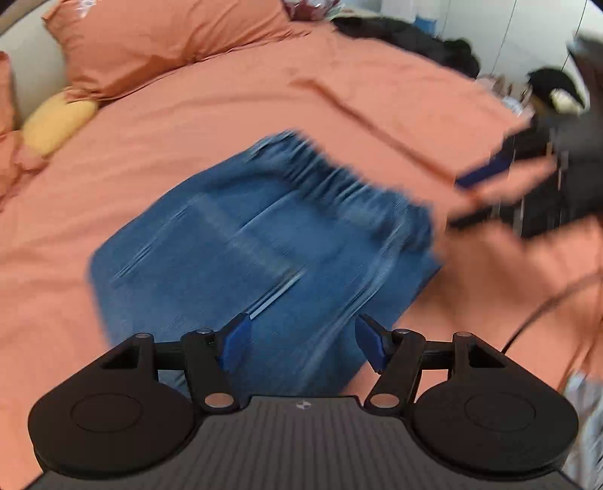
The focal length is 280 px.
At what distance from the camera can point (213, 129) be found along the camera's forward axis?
0.365 m

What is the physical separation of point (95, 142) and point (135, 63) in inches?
8.93

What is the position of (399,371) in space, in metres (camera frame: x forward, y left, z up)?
(0.071, -0.026, -0.034)

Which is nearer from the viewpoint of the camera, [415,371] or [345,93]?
[415,371]

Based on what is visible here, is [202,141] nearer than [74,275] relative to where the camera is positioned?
No

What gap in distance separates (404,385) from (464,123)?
494mm

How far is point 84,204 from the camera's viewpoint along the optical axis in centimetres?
29.8

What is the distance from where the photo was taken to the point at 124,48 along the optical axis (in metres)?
0.385

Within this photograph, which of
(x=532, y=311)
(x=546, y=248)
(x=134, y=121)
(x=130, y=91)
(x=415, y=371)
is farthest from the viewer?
(x=130, y=91)

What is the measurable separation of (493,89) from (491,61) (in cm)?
21.6

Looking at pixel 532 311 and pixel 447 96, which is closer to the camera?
pixel 532 311

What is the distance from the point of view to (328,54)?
51.3 cm

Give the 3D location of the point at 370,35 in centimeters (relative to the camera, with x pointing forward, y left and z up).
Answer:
(59.1, -17.1, 61.2)

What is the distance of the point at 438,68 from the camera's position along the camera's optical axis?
52.2 centimetres

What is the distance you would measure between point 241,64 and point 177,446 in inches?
25.31

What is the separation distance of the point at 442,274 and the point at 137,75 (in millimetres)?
706

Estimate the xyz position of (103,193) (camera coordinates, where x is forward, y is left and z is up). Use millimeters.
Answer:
(307, 297, 83)

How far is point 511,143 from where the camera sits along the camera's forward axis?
0.164 m

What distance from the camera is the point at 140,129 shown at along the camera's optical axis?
14.79 inches

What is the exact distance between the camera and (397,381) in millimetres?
66

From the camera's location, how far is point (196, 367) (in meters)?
0.071

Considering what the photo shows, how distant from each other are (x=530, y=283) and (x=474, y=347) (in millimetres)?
269

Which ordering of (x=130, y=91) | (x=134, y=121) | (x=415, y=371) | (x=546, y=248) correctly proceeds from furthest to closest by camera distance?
(x=130, y=91) → (x=134, y=121) → (x=546, y=248) → (x=415, y=371)
